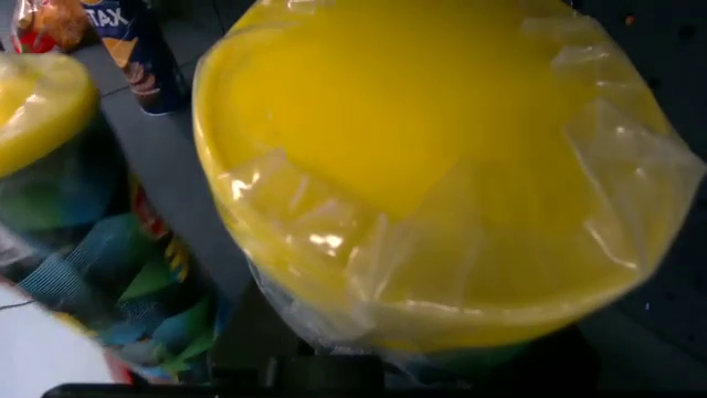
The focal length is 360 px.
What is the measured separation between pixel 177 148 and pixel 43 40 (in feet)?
1.288

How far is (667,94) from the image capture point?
0.185m

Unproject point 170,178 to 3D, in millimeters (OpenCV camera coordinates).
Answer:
(-190, -23, 381)

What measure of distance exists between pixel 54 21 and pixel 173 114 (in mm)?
330

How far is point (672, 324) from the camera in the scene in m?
0.246

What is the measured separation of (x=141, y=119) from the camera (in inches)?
18.07

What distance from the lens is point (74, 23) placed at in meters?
0.597

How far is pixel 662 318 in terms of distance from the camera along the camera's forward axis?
0.816 ft

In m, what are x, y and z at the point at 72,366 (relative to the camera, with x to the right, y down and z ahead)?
(-0.208, 0.124, 0.271)

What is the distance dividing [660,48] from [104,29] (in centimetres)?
46.4

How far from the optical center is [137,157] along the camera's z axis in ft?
1.341

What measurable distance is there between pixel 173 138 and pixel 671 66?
0.444m

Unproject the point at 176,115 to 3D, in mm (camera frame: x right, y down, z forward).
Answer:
(-223, -108, 462)

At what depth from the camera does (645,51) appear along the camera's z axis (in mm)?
183

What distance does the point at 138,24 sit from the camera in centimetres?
37.9

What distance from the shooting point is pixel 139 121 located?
457 mm

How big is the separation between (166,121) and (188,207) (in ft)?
0.537

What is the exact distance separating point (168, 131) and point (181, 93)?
5.3 cm
